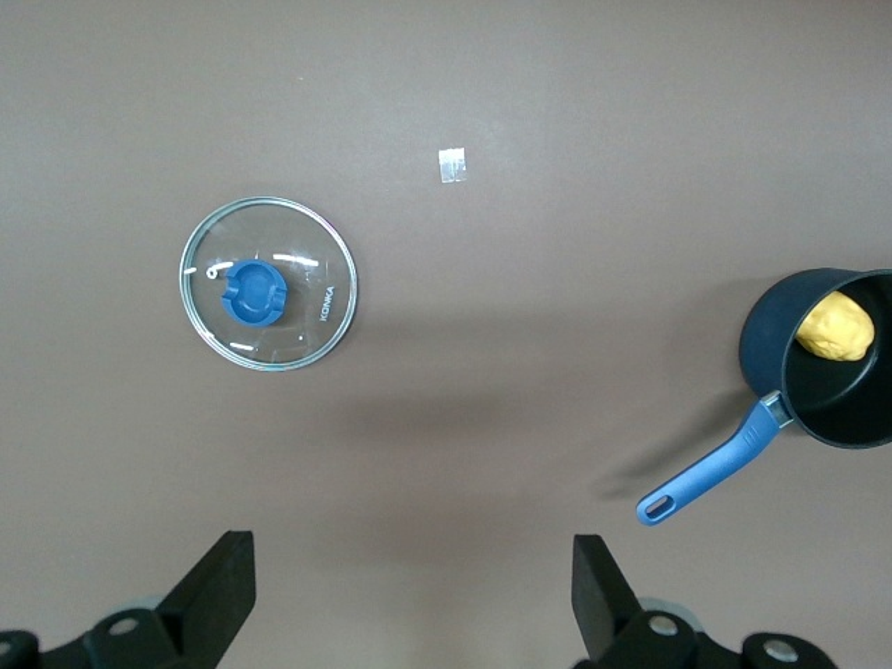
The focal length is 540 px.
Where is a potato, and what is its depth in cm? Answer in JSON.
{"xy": [835, 329], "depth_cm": 51.9}
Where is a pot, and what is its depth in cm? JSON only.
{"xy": [823, 363], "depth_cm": 56.1}
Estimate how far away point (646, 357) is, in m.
0.567
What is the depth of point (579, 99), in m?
0.507
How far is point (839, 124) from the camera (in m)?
0.520
